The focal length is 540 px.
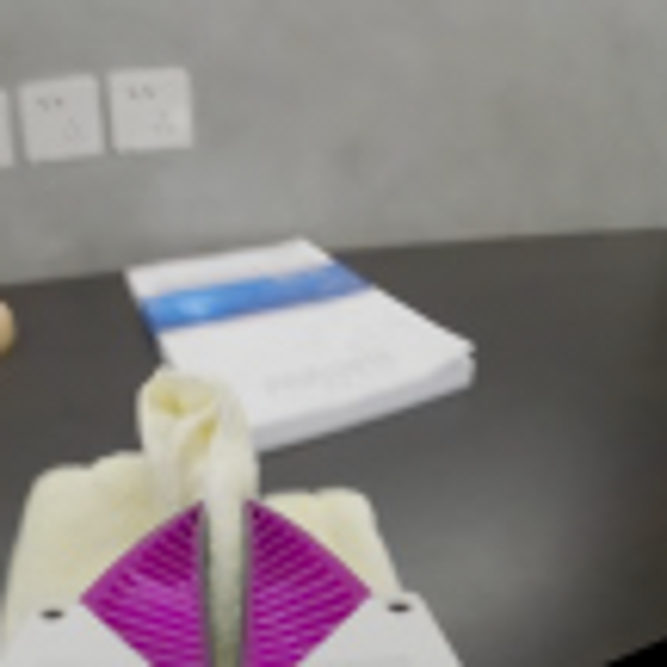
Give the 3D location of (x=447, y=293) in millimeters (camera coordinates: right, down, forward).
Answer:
(125, -41, 575)

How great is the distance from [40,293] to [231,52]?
0.35 m

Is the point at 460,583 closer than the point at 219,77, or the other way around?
the point at 460,583

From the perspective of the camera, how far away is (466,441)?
1.176ft

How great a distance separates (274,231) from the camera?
0.64 m

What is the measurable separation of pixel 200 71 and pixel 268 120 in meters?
0.10

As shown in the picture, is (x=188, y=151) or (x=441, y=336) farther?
(x=188, y=151)

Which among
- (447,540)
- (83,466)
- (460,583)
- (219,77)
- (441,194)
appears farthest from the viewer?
(441,194)

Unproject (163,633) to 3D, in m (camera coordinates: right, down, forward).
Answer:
(-0.030, 0.059, 0.090)

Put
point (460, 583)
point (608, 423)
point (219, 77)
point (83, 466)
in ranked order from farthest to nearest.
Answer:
point (219, 77)
point (608, 423)
point (83, 466)
point (460, 583)

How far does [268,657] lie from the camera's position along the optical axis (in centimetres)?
8.7

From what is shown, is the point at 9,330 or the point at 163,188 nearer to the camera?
the point at 9,330

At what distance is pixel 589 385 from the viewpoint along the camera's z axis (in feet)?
1.38

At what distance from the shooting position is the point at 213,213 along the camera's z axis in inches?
23.86

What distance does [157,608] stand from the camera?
97mm

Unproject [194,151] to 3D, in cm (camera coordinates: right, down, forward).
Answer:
(-15.1, -20.5, 56.8)

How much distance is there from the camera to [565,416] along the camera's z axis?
1.255ft

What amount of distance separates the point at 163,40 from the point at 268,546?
55.2 centimetres

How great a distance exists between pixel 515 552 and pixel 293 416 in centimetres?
16.6

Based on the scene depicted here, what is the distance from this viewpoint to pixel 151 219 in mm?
583

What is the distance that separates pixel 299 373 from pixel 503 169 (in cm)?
49.7

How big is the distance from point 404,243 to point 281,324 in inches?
12.34

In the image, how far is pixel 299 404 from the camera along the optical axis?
356mm
